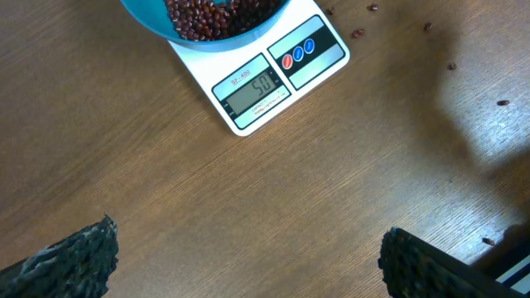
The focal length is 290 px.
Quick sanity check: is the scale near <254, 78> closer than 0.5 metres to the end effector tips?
Yes.
